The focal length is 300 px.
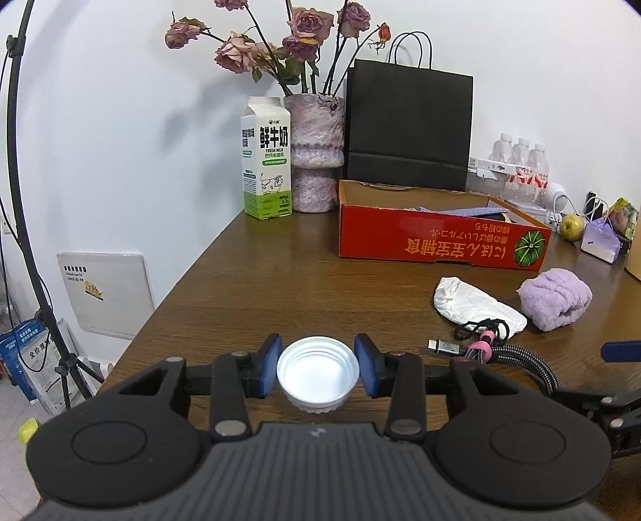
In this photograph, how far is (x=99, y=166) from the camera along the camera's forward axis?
0.65m

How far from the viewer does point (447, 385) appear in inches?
3.70

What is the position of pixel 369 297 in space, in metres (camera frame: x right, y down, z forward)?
(0.052, 0.031, 0.301)

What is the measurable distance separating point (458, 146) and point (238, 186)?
506 mm

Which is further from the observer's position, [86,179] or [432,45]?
[86,179]

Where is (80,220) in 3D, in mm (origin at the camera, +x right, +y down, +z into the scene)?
(-752, -147, 713)

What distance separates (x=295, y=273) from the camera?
0.35 meters

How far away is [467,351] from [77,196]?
1022mm

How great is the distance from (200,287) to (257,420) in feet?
0.61

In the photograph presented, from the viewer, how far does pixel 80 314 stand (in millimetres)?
848

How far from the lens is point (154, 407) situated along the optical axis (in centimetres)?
6.0

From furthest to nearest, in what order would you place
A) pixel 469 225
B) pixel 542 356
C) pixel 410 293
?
pixel 469 225 > pixel 410 293 > pixel 542 356

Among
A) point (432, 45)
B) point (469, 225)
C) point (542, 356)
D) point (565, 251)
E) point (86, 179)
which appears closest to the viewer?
point (542, 356)

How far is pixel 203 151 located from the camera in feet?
2.13

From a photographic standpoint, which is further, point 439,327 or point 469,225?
point 469,225

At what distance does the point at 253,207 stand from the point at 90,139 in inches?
23.52

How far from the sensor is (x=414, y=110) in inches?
19.99

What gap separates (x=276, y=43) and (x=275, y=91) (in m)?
0.12

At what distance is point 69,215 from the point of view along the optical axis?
705mm

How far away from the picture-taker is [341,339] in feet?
0.79

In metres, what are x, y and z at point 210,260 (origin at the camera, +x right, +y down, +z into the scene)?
(-0.142, -0.008, 0.374)

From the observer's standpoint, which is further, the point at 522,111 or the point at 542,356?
the point at 522,111

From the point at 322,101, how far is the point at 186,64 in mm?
385
